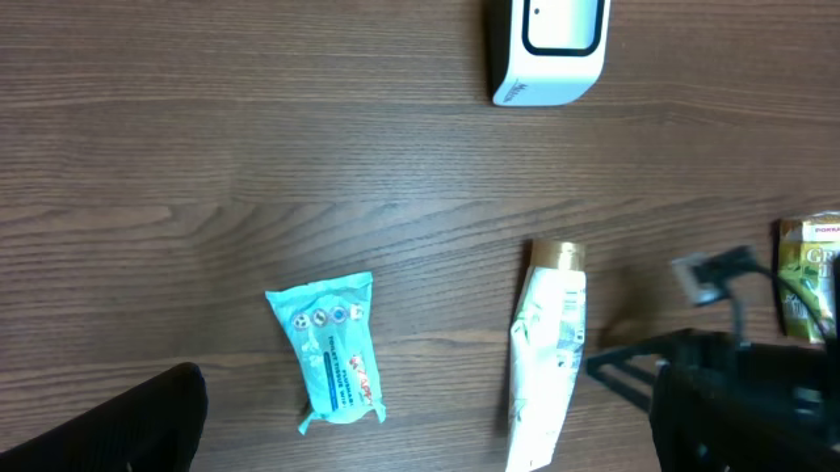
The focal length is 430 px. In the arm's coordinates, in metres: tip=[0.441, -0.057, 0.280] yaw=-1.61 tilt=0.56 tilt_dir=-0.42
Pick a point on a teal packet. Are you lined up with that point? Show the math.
Teal packet: at (322, 308)
Going straight down, the gripper lands at: (347, 295)
Offset right in the image ≈ -0.021 m
Offset up in the image ≈ -0.011 m
Image right, in the arm's axes = (cos(yaw), sin(yaw)) = (cos(-1.61), sin(-1.61)) = (-0.039, -0.999)
Image up, in the arm's axes = (-sin(yaw), cos(yaw)) = (0.999, -0.039)
Move = offset right * image right + offset up * image up = -0.021 * (-0.039, -0.999) + (-0.011) * (0.999, -0.039) = (-0.010, 0.021) m
New position = tip + move = (0.441, -0.057) + (-0.010, 0.021) = (0.431, -0.036) m
Distance to move = sqrt((-0.010)^2 + 0.021^2) = 0.023 m
Lined up (within 0.02 m)? 0.023 >= 0.02, so no
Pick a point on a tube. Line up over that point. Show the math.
Tube: at (549, 321)
Going straight down, the gripper lands at: (347, 295)
Offset right in the image ≈ 0.182 m
Offset up in the image ≈ -0.025 m
Image right, in the arm's axes = (cos(yaw), sin(yaw)) = (cos(-1.61), sin(-1.61)) = (-0.039, -0.999)
Image up, in the arm's axes = (-sin(yaw), cos(yaw)) = (0.999, -0.039)
Move = offset right * image right + offset up * image up = 0.182 * (-0.039, -0.999) + (-0.025) * (0.999, -0.039) = (-0.032, -0.181) m
New position = tip + move = (0.441, -0.057) + (-0.032, -0.181) = (0.409, -0.238) m
Distance to move = sqrt((-0.032)^2 + (-0.181)^2) = 0.184 m
Lined up already (within 0.02 m)? 0.184 >= 0.02, so no
